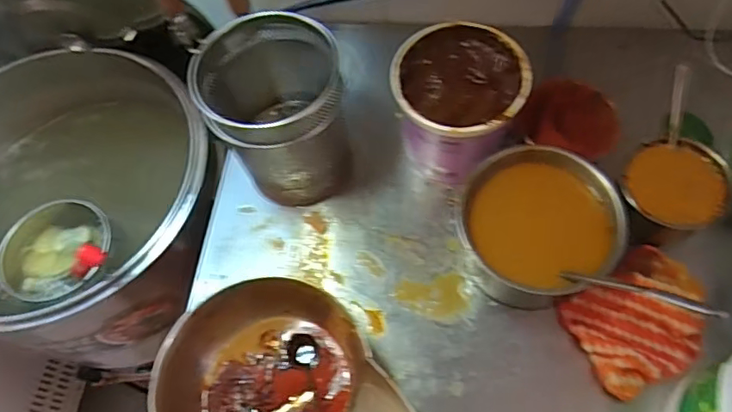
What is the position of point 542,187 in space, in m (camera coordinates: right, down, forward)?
(0.230, -0.023, 0.692)

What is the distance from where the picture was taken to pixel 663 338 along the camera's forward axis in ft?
1.910

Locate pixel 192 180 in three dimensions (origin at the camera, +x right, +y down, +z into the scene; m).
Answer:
(-0.231, -0.034, 0.727)

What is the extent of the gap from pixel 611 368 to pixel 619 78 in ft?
1.601

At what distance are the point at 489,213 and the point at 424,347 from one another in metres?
0.214

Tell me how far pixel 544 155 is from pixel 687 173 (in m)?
0.155

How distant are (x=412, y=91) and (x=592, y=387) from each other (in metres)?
0.405

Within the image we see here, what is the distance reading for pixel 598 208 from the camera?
2.125ft

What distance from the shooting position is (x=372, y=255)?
0.687m

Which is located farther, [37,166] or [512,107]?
[37,166]

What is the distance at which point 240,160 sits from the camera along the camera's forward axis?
71.6 centimetres

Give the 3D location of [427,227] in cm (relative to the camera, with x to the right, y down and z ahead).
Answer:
(8.0, 2.8, 69.8)

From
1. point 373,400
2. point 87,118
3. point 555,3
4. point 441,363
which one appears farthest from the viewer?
point 87,118

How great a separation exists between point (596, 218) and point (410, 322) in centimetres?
26.1

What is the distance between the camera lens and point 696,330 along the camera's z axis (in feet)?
1.903

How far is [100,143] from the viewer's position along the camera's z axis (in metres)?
0.888

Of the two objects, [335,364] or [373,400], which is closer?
[373,400]

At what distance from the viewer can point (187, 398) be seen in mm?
571

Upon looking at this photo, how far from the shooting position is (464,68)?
2.203 ft

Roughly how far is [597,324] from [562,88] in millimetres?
300

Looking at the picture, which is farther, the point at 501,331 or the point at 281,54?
the point at 281,54

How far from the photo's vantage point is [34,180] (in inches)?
36.08

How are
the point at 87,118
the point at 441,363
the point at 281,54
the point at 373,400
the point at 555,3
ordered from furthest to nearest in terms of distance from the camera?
the point at 87,118 → the point at 555,3 → the point at 281,54 → the point at 441,363 → the point at 373,400
